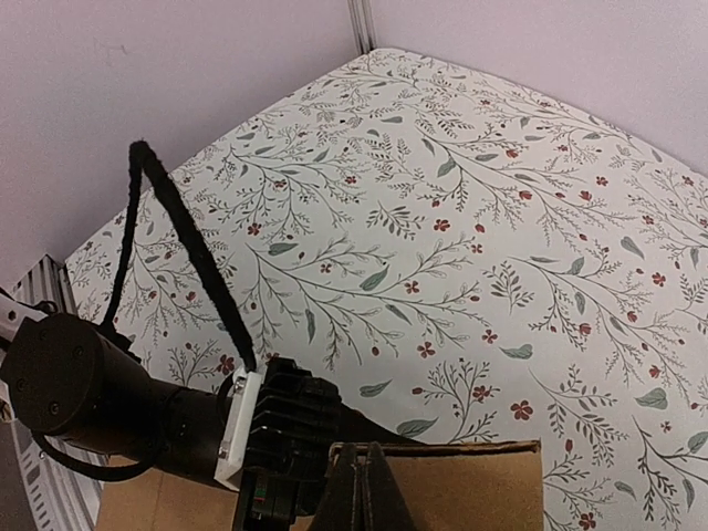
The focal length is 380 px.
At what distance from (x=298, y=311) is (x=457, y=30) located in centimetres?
52.8

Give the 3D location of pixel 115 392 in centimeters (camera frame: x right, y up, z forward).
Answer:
(-10.5, -5.6, 13.5)

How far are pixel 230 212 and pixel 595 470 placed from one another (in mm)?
461

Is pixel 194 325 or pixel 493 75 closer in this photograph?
pixel 194 325

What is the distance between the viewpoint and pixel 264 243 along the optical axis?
40.4 centimetres

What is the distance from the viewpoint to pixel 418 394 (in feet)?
0.921

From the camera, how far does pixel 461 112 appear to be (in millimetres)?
494

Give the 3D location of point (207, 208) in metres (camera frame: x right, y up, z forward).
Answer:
(-0.192, 0.071, 0.461)

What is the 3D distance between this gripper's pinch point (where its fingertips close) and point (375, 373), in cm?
20.8

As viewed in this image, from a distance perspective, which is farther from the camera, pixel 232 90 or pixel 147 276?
pixel 232 90

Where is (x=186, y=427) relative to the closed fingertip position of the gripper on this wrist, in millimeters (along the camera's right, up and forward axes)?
(-91, -34, 80)

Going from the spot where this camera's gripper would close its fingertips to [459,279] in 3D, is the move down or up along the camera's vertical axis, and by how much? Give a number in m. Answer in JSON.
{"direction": "up", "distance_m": 0.038}

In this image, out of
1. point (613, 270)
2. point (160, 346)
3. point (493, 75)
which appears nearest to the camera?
point (613, 270)

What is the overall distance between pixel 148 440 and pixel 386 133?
1.468 feet

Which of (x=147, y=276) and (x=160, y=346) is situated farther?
(x=147, y=276)

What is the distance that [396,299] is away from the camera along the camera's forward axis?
335 mm

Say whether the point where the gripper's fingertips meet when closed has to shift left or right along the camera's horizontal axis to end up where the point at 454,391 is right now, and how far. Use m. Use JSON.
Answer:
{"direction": "right", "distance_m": 0.076}

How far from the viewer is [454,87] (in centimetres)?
53.8

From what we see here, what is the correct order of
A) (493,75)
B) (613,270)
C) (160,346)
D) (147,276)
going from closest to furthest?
(613,270) → (160,346) → (147,276) → (493,75)

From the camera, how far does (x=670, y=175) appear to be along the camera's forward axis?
0.363 m

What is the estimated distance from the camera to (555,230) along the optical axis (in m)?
0.347

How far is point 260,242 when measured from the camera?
0.405 meters

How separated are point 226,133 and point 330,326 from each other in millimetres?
463

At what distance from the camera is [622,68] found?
37.0 centimetres

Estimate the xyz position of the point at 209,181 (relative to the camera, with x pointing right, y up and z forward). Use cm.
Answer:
(-20.5, 11.4, 49.6)

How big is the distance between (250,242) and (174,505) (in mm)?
279

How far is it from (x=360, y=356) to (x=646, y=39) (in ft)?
1.666
